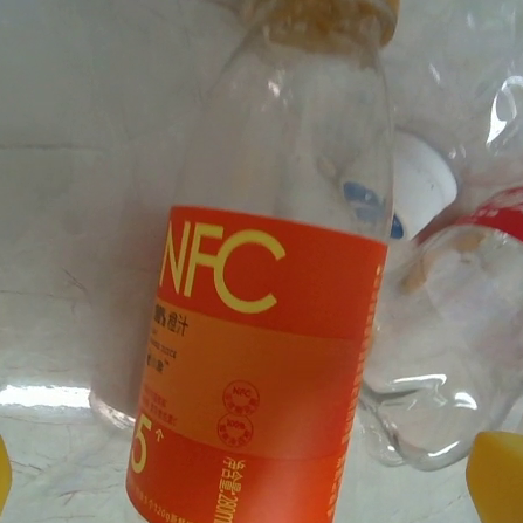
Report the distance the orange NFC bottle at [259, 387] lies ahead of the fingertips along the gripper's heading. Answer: 1.0 centimeters
